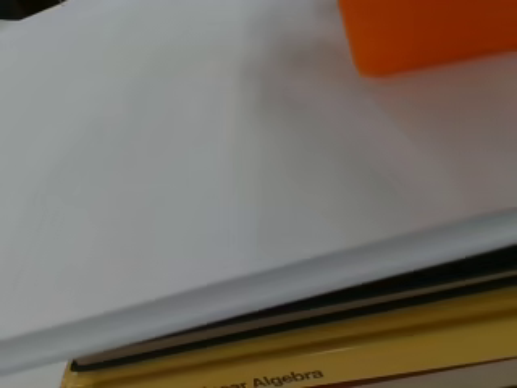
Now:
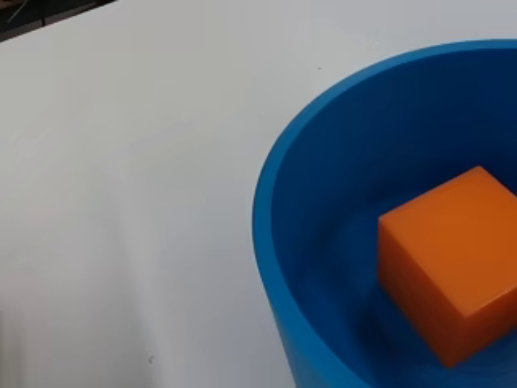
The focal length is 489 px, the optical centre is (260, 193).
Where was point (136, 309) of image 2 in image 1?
out of view
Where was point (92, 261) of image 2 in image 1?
out of view
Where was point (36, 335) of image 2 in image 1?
out of view
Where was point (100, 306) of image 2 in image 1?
out of view
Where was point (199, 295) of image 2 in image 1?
out of view
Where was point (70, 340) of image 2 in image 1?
out of view
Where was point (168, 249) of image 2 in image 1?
out of view
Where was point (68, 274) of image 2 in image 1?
out of view
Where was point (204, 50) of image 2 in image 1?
out of view
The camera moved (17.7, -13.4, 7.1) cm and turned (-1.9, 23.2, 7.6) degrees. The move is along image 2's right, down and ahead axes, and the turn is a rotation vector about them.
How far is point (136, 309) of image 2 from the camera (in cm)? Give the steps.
Same point in image 1: out of view, so can't triangulate
Estimated depth ≈ 27.0 cm
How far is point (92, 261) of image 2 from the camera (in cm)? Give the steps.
Same point in image 1: out of view, so can't triangulate
Estimated depth ≈ 29.7 cm
